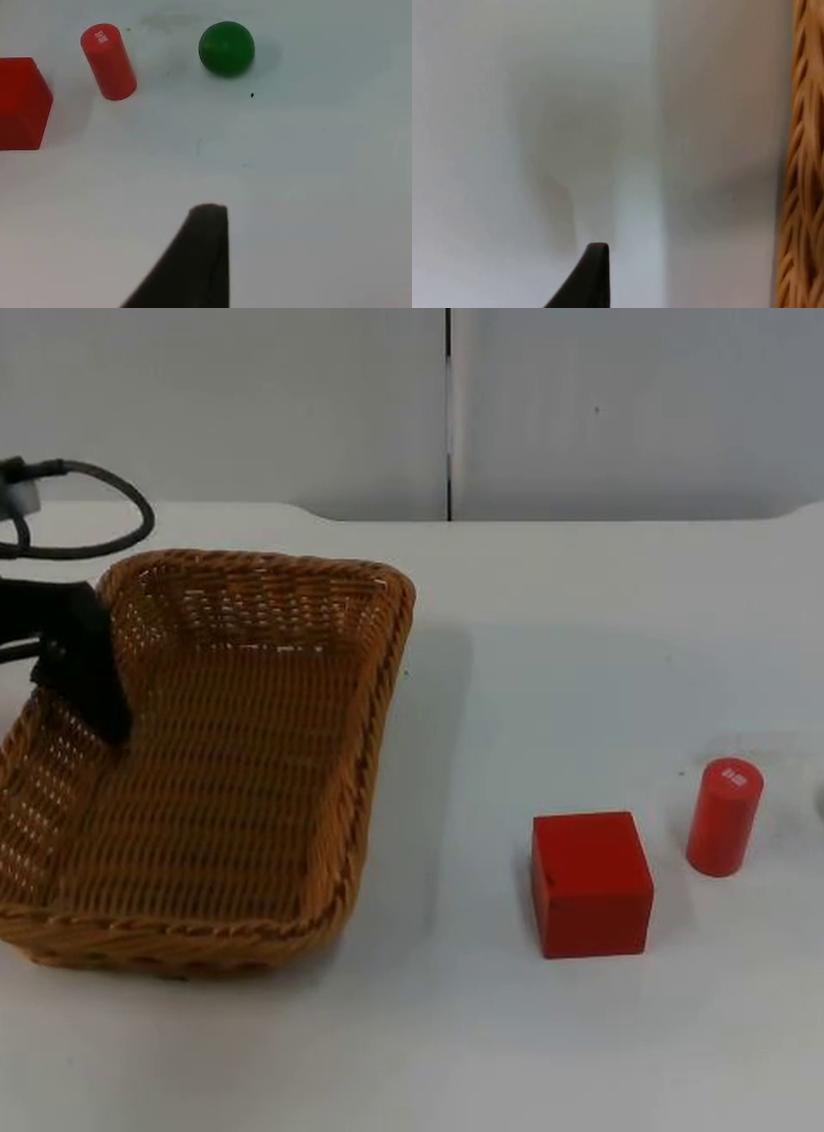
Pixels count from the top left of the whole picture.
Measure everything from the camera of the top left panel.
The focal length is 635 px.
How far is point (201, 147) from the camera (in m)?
0.472
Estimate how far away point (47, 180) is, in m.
0.460
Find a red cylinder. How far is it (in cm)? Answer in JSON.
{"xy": [108, 60], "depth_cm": 47.0}
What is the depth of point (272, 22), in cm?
55.3
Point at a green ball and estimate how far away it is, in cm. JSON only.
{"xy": [227, 47], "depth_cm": 49.2}
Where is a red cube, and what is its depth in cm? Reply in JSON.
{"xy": [1, 104], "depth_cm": 44.3}
